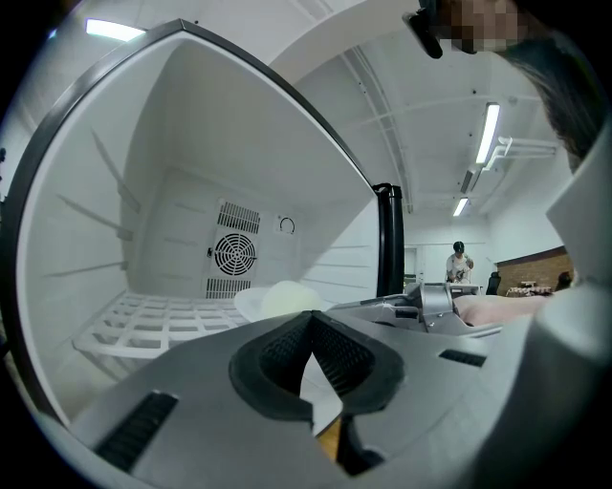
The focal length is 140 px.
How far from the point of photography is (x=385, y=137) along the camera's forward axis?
1.992 meters

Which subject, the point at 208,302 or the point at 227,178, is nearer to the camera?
the point at 208,302

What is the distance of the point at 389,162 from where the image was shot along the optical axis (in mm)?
2575

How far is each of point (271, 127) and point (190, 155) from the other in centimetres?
12.9

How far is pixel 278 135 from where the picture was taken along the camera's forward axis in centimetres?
14.4

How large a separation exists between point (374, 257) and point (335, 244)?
3.54 inches

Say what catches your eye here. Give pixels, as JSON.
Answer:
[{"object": "food", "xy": [287, 297]}, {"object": "plate", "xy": [249, 304]}]

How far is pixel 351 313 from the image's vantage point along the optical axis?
0.476 ft

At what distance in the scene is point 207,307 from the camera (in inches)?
6.82

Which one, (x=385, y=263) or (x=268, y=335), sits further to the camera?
(x=385, y=263)

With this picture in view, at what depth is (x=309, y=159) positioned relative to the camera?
0.607ft

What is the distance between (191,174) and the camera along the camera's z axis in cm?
19.4

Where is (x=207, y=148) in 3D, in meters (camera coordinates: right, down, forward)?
(-0.135, -0.128, 0.150)

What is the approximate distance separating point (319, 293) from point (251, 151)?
29.5 cm

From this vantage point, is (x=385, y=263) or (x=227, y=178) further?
(x=385, y=263)

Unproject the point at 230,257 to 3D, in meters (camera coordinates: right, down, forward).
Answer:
(-0.142, 0.026, 0.249)

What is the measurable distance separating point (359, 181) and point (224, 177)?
0.234 m

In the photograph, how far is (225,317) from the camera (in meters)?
0.149
